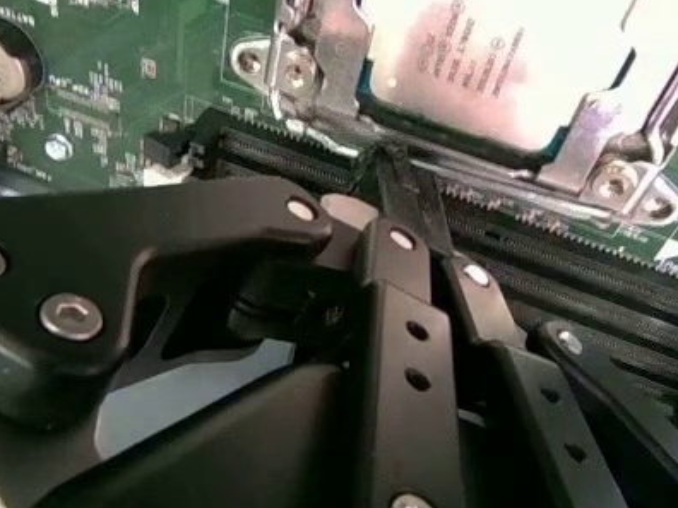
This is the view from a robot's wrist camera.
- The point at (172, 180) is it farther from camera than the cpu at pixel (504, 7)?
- yep
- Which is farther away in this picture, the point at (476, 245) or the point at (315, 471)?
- the point at (476, 245)
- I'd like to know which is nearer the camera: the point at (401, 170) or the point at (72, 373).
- the point at (72, 373)
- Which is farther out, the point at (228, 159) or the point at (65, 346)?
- the point at (228, 159)
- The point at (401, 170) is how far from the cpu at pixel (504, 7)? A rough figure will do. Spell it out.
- four centimetres
